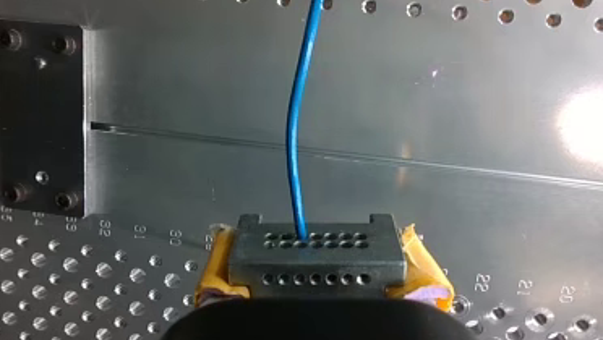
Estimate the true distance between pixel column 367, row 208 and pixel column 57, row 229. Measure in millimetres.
171 millimetres
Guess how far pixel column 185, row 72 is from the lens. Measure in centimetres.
24.4 centimetres
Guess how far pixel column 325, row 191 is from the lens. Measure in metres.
0.244 metres
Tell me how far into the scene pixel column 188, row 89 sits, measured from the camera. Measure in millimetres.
246 millimetres
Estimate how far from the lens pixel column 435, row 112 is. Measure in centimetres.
22.9 centimetres
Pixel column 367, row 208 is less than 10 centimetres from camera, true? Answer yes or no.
No
